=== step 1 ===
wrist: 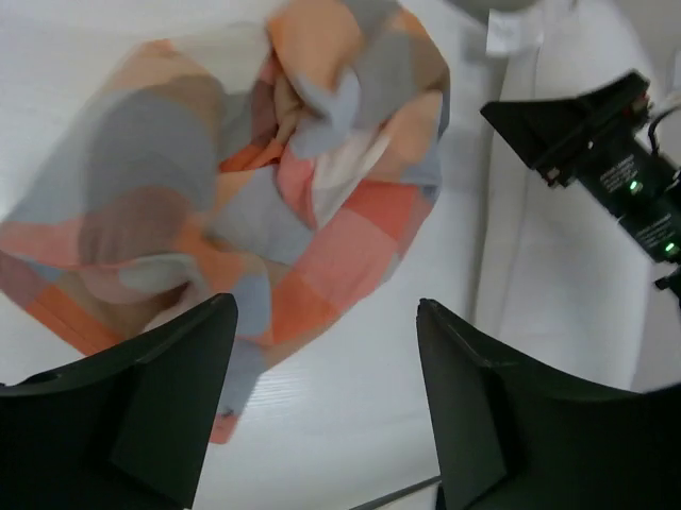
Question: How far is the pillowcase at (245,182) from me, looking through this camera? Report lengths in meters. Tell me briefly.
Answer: Maybe 0.399m.

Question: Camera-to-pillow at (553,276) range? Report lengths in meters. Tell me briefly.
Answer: It's roughly 0.530m from the lens.

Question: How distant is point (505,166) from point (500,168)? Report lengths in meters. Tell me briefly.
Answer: 0.013m or so.

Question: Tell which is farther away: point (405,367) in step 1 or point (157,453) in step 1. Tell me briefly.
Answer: Looks like point (405,367) in step 1.

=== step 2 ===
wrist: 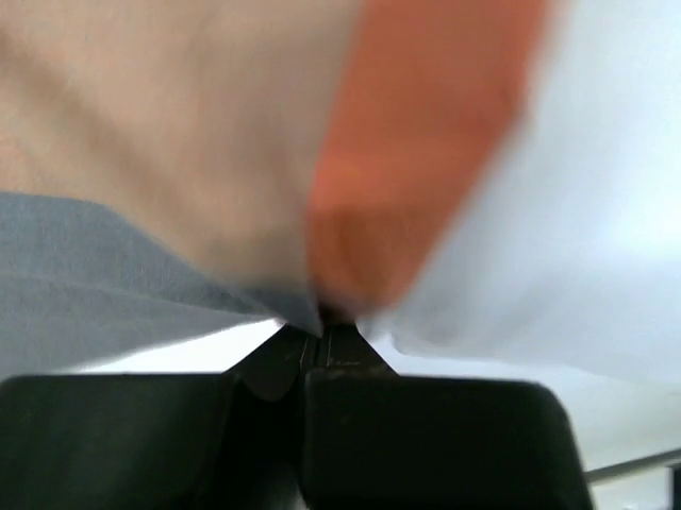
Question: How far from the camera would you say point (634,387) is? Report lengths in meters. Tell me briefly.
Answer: About 0.351m.

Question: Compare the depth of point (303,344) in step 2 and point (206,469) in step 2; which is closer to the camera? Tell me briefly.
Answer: Looks like point (206,469) in step 2.

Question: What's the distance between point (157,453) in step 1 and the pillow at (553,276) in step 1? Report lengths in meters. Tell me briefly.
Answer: Best guess: 0.540m.

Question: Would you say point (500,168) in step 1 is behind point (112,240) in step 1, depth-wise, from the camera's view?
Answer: Yes.

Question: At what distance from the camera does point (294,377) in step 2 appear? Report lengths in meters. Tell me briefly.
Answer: Depth: 0.078m.

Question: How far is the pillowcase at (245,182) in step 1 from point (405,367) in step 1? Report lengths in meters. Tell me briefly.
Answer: Straight line: 0.348m.

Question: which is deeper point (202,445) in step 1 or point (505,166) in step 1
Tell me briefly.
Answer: That's point (505,166) in step 1.

